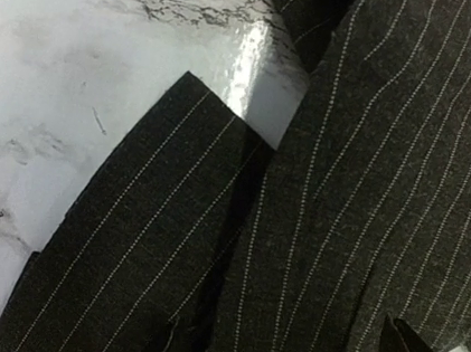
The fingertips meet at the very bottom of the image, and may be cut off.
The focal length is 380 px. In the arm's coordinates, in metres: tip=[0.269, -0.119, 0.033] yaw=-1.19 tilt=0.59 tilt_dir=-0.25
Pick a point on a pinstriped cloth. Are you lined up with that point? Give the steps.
Pinstriped cloth: pixel (443, 188)
Where the gripper would land: (270, 323)
Gap right in the picture ≈ 0.067 m
Gap up in the picture ≈ 0.038 m
Picture right, in the arm's axes = (cos(yaw), sin(yaw)) = (cos(-1.19), sin(-1.19)) = (0.372, -0.928)
Picture up, in the arm's axes = (-sin(yaw), cos(yaw)) = (0.928, 0.372)
Move = gap right * picture right + gap up * picture up = 0.067 * (0.372, -0.928) + 0.038 * (0.928, 0.372) = (0.060, -0.048) m
Goal = tip + move = (0.269, -0.119) + (0.060, -0.048) = (0.329, -0.167) m
Distance to move = sqrt(0.060^2 + (-0.048)^2) = 0.077 m
Lined up (within 0.02 m)? 0.077 >= 0.02, so no
